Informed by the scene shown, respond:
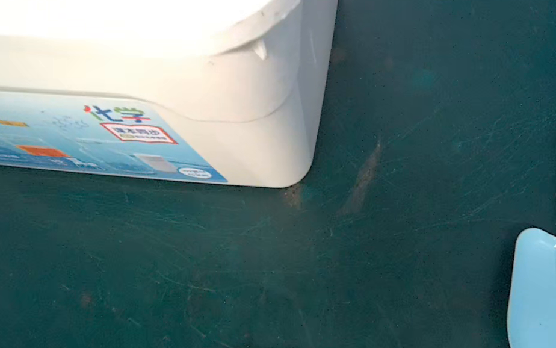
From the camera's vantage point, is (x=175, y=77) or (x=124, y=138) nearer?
(x=175, y=77)

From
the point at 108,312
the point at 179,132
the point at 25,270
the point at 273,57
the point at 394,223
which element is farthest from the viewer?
the point at 25,270

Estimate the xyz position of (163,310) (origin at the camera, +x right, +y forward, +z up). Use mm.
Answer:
(-64, 262, -75)

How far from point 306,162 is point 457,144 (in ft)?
0.337

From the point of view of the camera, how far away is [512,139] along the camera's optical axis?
24.7cm

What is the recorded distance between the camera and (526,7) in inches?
11.08

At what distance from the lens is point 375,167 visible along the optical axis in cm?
26.3

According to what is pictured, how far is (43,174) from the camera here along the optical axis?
318 millimetres

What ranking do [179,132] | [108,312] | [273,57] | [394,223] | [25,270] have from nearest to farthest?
[273,57], [179,132], [394,223], [108,312], [25,270]

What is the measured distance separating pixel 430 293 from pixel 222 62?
17.3cm

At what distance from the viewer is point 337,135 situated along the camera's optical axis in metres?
0.278

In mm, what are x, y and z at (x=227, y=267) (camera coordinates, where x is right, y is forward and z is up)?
(-27, 262, -52)

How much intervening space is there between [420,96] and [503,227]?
0.102 meters

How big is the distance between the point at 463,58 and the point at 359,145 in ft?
0.333

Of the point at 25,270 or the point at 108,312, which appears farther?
the point at 25,270

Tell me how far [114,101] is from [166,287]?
0.417ft

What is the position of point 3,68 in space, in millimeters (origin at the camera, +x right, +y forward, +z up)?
(-92, 162, 35)

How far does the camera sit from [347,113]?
28.3 centimetres

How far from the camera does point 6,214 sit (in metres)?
0.313

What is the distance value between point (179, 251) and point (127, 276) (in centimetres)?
3.3

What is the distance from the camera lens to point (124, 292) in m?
0.272

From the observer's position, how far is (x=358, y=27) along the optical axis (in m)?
0.307
